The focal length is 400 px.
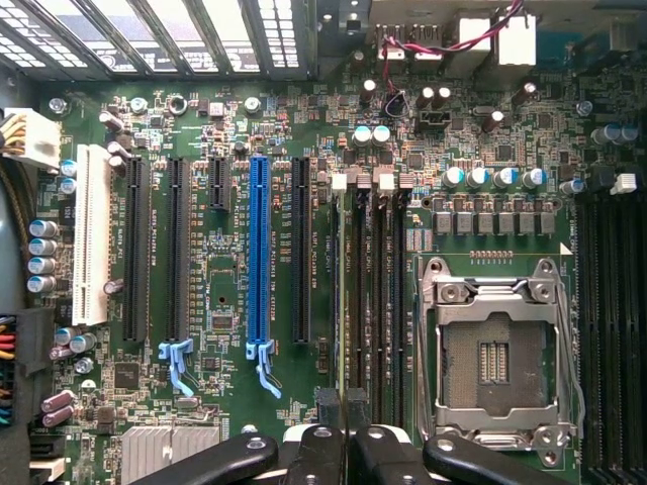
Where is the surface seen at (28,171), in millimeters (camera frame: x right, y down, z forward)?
(-146, -38, 196)

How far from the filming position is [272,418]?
19.7cm

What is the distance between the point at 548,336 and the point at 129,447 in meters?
0.21

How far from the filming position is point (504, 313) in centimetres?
19.6

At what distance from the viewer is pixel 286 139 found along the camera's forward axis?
0.669 ft

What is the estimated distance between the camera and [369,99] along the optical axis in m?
0.20

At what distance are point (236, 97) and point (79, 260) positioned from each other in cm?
11.1

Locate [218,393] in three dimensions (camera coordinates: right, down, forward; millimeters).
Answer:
(-52, 73, 198)

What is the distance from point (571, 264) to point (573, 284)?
1.0cm

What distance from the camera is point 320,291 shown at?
20.0 centimetres

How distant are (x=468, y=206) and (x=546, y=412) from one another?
0.11 m

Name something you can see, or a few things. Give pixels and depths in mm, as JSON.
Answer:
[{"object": "dark green printed motherboard", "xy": [405, 153], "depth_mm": 204}, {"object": "square metal processor socket", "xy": [495, 359], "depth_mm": 197}]

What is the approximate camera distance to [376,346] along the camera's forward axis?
7.76 inches

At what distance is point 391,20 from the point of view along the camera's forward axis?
0.18 metres

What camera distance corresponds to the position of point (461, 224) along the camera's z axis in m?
0.20
